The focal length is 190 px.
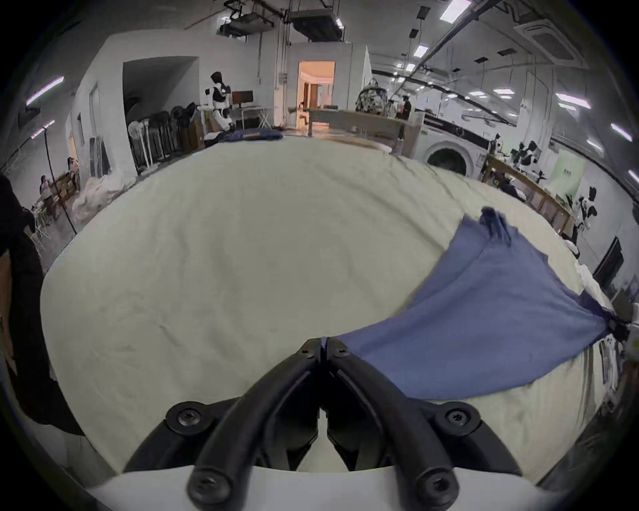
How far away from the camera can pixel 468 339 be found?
149mm

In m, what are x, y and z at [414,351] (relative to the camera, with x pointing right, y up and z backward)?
(0.087, -0.087, -0.146)

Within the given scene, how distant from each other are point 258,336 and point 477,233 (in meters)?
0.433

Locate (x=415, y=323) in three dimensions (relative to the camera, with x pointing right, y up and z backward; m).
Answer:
(0.092, -0.065, -0.162)

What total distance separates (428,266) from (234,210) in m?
0.311

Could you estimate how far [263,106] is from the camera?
4.267 meters

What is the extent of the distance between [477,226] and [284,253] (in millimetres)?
409

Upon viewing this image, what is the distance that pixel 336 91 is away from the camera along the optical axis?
4.280 meters

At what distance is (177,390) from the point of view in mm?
105

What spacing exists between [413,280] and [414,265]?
0.096 feet

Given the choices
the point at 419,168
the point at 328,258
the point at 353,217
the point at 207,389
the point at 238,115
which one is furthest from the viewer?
the point at 238,115

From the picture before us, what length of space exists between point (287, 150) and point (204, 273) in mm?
542

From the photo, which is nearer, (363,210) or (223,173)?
(363,210)

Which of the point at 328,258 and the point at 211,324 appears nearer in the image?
the point at 211,324

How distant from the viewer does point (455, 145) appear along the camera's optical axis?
99.5 centimetres

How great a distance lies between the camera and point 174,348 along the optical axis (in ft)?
0.430

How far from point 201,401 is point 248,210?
26.9 cm

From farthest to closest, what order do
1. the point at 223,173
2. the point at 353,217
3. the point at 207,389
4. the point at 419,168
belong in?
the point at 419,168
the point at 223,173
the point at 353,217
the point at 207,389

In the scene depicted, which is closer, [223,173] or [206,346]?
[206,346]

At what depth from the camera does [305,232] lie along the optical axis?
26.2 cm

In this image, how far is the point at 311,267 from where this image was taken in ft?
0.716

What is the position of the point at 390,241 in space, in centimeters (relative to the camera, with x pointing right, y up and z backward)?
(10.4, 2.2, -26.8)

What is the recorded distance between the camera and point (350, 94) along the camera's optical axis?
168.65 inches
